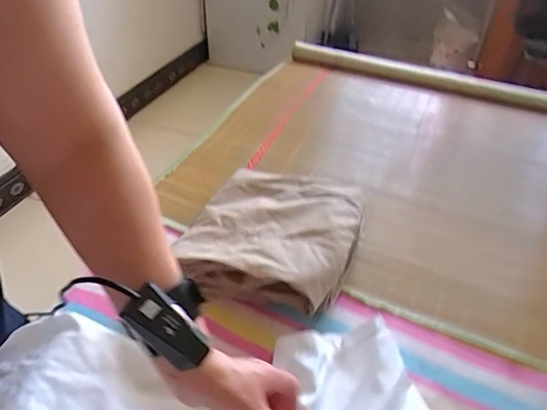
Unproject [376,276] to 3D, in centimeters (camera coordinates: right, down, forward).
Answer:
(15.9, 11.0, 68.4)

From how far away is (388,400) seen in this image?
50.3 centimetres

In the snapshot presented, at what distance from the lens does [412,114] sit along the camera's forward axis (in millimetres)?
1055

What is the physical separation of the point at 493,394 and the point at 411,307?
146 mm

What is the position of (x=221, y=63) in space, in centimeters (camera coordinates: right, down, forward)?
(-26.6, -72.2, 225.3)

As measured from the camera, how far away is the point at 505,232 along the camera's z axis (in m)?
0.748

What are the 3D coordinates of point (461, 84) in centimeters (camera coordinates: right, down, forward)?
(51.0, -32.9, 119.9)

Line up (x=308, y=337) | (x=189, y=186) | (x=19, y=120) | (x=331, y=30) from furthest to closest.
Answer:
(x=331, y=30)
(x=189, y=186)
(x=308, y=337)
(x=19, y=120)

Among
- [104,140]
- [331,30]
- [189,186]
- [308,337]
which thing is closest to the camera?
[104,140]

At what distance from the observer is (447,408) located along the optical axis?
529 mm

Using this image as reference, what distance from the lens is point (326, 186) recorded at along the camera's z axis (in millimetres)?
735

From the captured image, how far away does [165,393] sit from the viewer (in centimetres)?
51.1

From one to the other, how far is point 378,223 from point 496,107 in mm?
600

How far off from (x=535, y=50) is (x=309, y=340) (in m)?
1.674

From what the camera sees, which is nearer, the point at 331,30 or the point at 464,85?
the point at 464,85

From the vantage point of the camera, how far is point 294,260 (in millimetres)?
592

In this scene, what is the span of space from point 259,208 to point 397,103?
1.941 feet

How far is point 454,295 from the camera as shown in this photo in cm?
66.2

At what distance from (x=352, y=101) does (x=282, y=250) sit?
613 millimetres

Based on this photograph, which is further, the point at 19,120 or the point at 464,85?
the point at 464,85

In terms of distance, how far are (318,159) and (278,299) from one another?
1.283ft

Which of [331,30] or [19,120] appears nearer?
[19,120]

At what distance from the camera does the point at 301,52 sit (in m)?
1.281
